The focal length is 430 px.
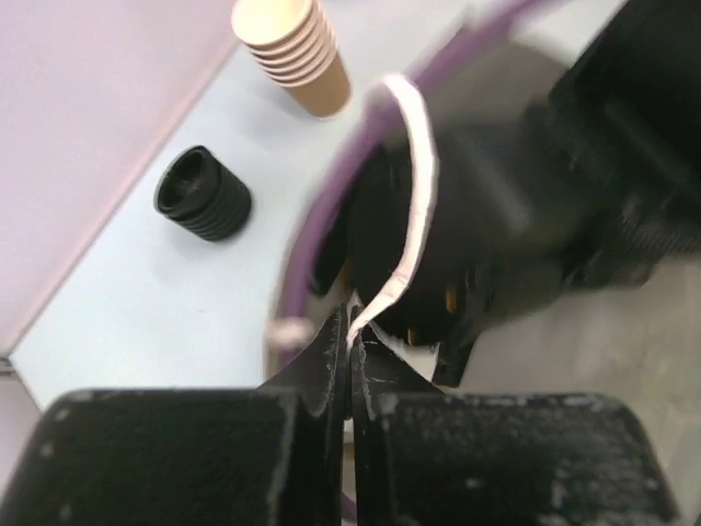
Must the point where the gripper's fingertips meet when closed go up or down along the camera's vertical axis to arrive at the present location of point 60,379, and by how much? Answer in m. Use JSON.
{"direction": "down", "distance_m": 0.138}

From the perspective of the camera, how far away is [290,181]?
1.765ft

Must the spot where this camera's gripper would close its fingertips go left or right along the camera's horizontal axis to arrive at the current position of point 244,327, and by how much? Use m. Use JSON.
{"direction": "left", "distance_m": 0.127}

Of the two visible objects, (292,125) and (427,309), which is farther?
(292,125)

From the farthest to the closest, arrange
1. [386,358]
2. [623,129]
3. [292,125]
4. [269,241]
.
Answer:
[292,125], [269,241], [623,129], [386,358]

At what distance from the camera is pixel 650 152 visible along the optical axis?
0.137 meters

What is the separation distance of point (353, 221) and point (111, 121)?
1.934ft

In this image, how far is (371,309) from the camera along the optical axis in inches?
4.92

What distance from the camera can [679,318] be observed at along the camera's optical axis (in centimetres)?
34.3

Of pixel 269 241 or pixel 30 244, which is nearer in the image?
pixel 269 241

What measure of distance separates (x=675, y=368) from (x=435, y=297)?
0.317m

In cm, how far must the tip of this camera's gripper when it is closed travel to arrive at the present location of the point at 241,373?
37.5

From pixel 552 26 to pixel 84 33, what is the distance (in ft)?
1.809

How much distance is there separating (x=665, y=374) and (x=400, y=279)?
12.80 inches

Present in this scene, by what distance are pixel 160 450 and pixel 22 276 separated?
744mm

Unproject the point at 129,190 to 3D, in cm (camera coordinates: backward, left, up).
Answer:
(-64.4, 34.0, 11.6)

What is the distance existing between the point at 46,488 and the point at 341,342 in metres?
0.081

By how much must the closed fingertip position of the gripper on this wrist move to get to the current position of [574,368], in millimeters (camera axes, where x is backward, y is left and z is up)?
(-199, -182, -66)

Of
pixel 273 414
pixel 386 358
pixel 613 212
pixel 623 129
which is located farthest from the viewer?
pixel 623 129

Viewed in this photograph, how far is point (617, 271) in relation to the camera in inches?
5.97

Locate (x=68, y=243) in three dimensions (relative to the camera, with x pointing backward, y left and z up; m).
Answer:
(-0.636, 0.429, 0.034)

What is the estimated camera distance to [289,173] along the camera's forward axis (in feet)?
1.778

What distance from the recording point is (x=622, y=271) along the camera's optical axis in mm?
154

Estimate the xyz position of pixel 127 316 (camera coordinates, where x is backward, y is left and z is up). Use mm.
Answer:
(-570, 304, -67)

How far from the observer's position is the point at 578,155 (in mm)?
128

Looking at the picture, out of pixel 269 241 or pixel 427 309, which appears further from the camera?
pixel 269 241

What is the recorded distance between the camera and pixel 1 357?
637 mm
